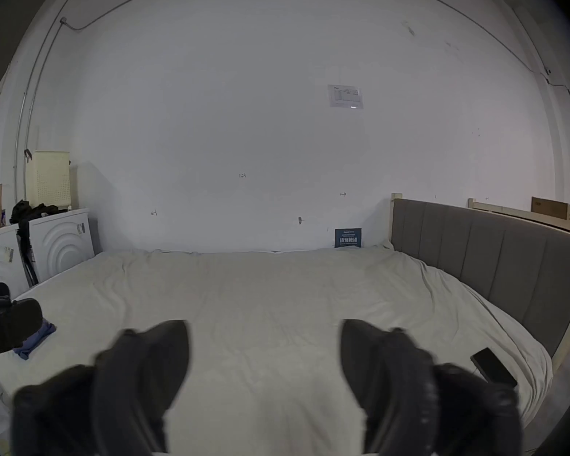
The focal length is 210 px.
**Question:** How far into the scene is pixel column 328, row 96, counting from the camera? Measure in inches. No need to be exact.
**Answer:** 44

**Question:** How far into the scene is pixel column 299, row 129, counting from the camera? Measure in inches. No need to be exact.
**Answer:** 45

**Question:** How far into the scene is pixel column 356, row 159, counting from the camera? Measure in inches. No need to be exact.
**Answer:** 47

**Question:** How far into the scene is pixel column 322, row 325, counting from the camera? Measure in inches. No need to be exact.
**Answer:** 20

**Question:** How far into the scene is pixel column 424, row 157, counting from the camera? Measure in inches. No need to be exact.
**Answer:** 47

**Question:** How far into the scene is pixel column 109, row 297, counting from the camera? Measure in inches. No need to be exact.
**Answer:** 22

